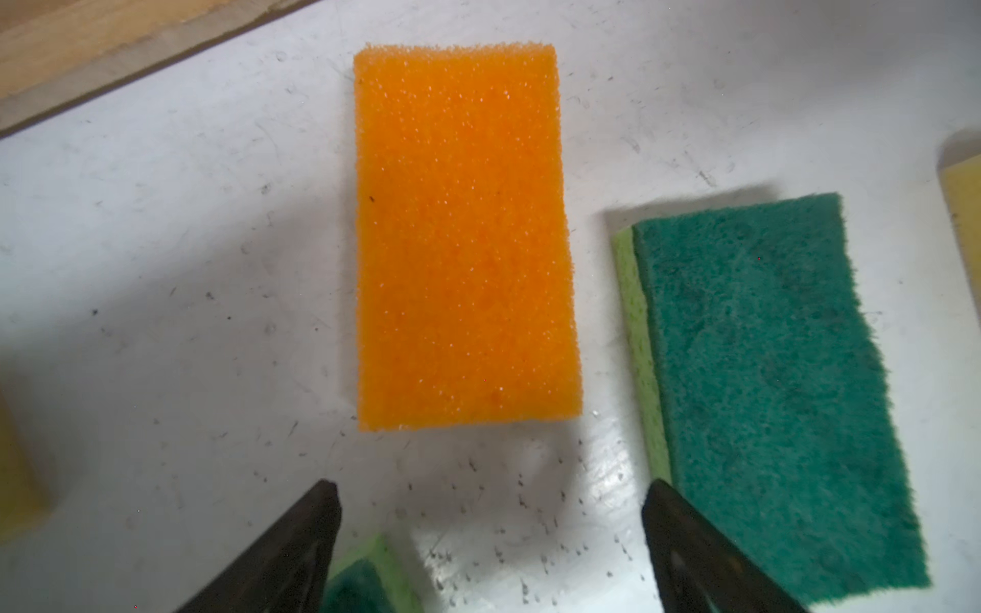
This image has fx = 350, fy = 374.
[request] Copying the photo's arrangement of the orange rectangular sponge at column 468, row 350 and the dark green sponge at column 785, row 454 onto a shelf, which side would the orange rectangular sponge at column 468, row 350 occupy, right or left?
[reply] left
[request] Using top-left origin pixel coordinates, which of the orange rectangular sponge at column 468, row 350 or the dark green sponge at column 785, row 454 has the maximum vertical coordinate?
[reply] the dark green sponge
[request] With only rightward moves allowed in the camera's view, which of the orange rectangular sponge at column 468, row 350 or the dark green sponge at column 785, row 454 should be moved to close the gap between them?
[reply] the orange rectangular sponge
